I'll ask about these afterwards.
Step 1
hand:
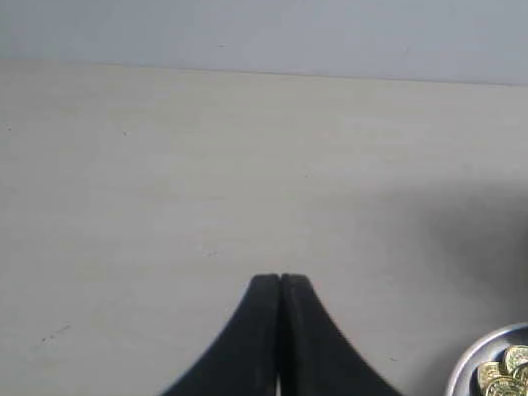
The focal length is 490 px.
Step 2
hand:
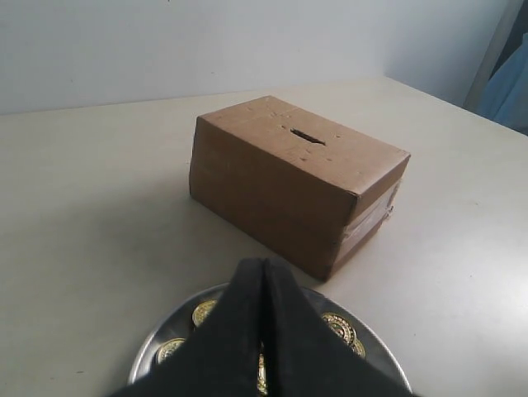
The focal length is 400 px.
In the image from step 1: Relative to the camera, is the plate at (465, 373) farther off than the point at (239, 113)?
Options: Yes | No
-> No
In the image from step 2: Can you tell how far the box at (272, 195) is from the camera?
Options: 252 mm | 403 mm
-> 403 mm
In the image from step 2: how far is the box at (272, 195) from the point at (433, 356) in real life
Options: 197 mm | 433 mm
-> 197 mm
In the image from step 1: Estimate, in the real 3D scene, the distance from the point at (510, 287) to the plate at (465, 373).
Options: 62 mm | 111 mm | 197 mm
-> 111 mm
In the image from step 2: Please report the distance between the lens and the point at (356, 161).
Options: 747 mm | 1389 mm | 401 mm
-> 401 mm
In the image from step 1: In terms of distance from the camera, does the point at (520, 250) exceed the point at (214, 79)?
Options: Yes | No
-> No
